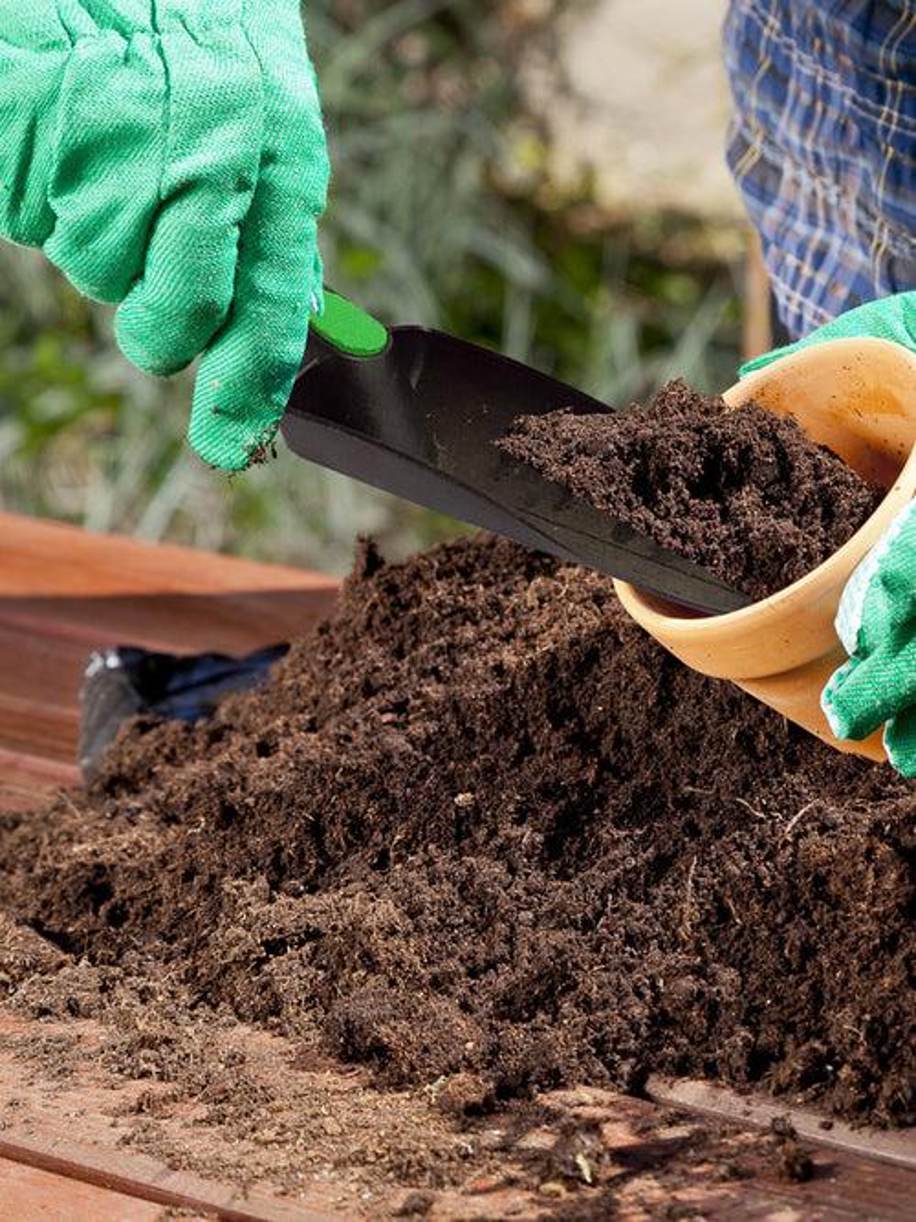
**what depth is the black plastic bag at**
122.4 cm

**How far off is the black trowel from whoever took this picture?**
95.7 cm

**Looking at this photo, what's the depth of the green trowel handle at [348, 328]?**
97.0 cm

